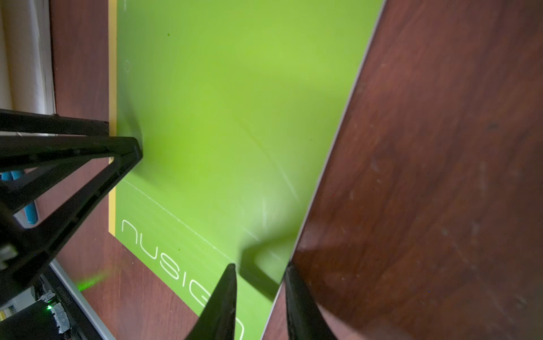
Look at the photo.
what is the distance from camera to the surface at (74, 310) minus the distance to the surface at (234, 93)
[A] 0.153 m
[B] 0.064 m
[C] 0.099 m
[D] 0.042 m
A
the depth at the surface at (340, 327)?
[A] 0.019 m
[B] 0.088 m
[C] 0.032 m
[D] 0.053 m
B
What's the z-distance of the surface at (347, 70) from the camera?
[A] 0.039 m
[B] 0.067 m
B
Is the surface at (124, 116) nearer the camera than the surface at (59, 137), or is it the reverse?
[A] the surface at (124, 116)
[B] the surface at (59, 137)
B
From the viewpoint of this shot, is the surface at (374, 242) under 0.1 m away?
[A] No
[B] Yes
B
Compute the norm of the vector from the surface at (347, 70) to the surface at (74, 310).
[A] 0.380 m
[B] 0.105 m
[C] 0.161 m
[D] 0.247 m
A
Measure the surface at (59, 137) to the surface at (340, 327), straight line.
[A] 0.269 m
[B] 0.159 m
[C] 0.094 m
B
